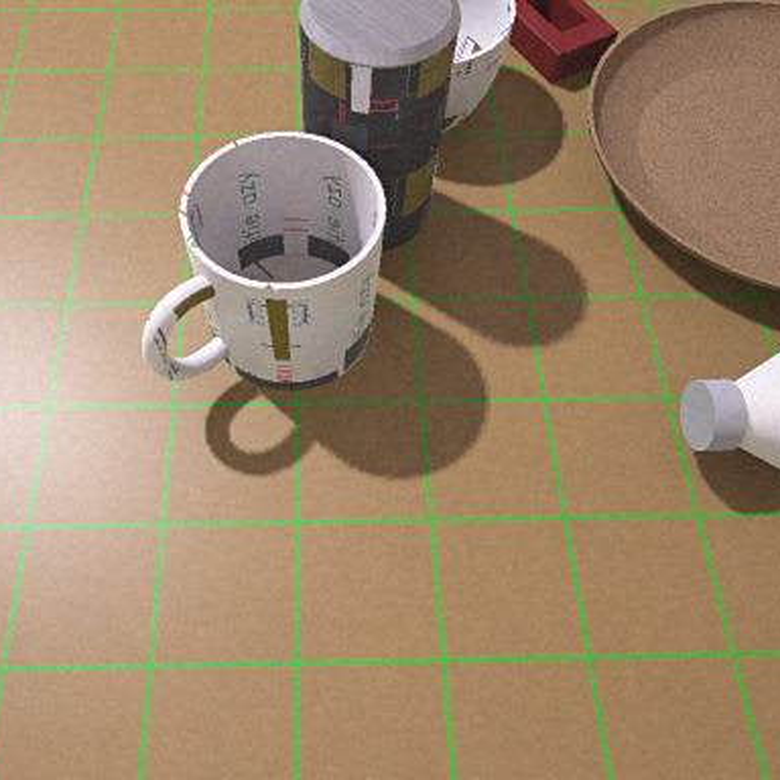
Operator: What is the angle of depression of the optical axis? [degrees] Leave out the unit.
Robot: 61
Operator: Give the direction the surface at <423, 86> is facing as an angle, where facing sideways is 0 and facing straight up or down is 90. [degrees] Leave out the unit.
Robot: 0
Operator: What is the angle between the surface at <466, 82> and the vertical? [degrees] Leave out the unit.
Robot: 4
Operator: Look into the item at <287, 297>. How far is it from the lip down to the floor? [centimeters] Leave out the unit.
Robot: 7.8
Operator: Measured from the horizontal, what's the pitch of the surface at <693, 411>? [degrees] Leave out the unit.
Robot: 90
